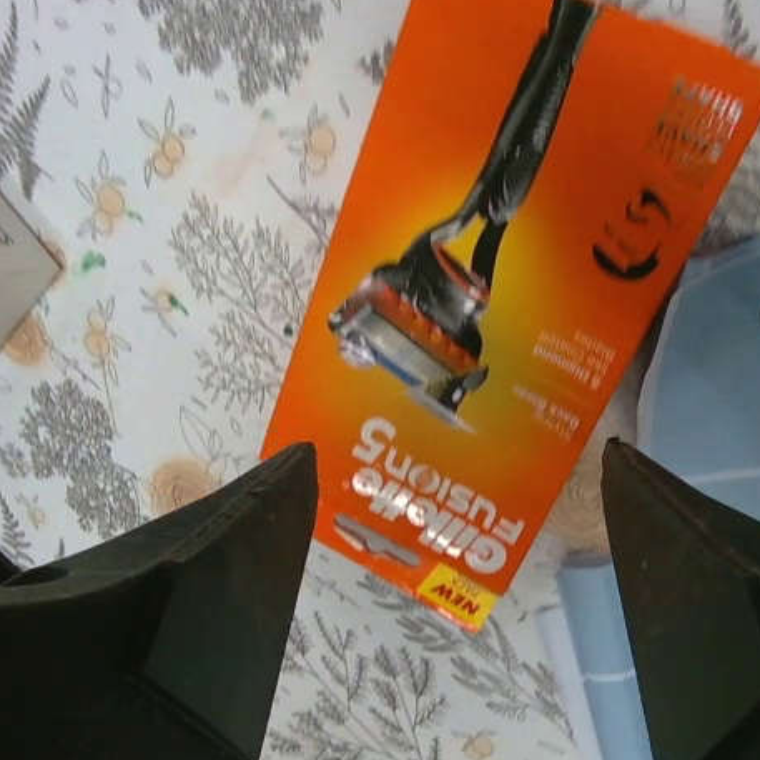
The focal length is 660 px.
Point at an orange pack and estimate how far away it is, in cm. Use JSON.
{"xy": [554, 145], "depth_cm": 17.9}
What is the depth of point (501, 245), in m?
0.19
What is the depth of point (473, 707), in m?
0.27
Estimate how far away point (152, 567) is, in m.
0.08
